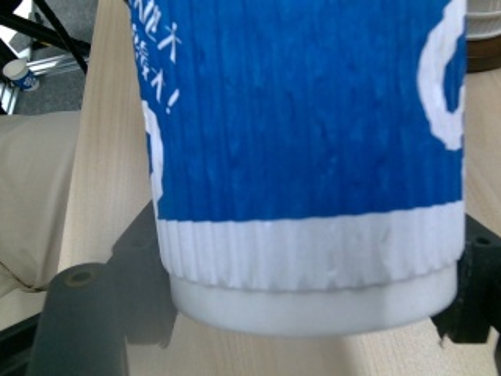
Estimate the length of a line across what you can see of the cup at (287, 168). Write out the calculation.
Real span ≈ 6.1 cm
Edges: (151, 168), (462, 168)
Span in pixels = 462 − 151 = 311 px
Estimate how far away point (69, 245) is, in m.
0.18
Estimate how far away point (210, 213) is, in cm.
6.2
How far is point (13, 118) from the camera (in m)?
0.35
